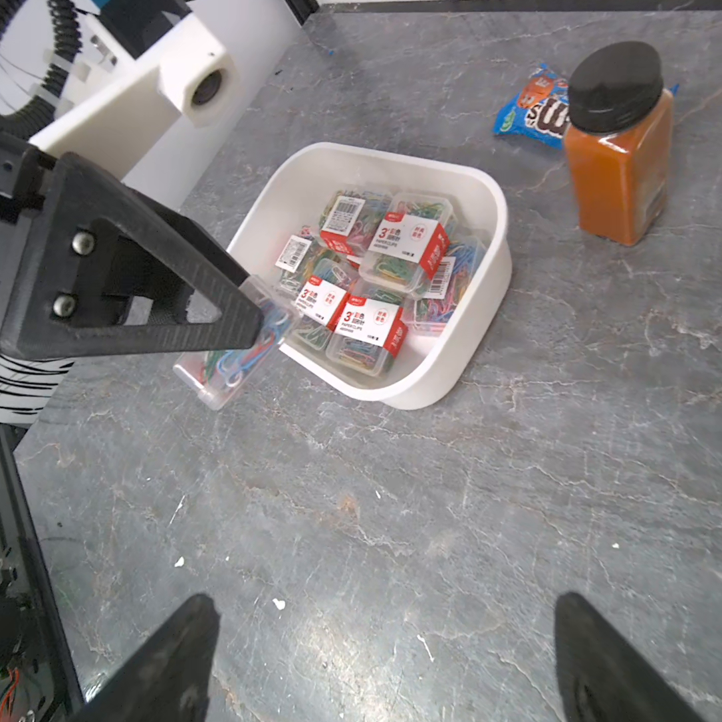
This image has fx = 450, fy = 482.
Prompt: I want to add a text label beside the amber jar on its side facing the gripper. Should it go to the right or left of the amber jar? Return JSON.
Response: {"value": "left"}

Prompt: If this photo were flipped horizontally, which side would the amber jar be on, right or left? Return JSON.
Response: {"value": "left"}

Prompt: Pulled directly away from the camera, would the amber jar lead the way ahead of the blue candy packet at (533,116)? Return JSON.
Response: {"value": "no"}

